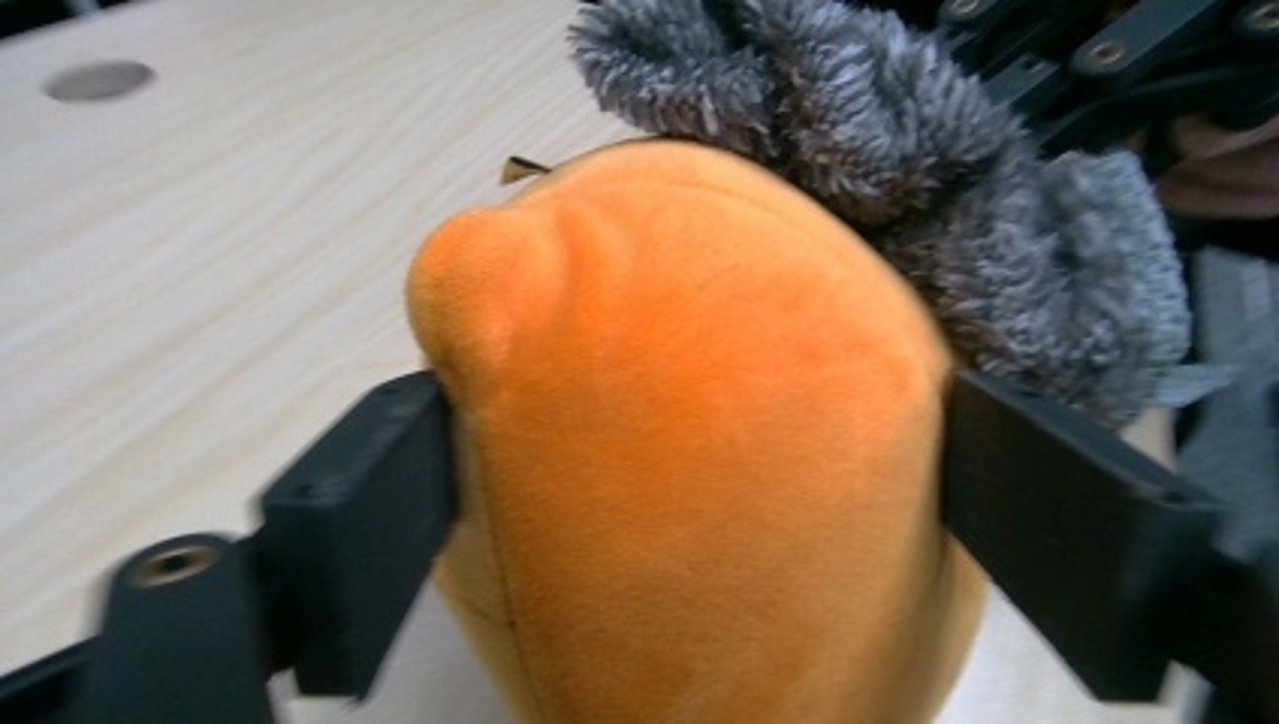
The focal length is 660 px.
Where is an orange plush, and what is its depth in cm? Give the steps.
Pixel: (695, 454)
Opposite edges: (460, 464), (943, 416)
Size in pixels = √((943 − 460)² + (464 − 416)²) = 485 px
Actual size ≈ 6.6 cm
Distance from the camera = focal length × actual size / size in pixels = 660 × 6.6 / 485 = 9.0 cm
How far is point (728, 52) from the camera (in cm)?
11.5
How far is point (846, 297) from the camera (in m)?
0.086
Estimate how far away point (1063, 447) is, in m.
0.072
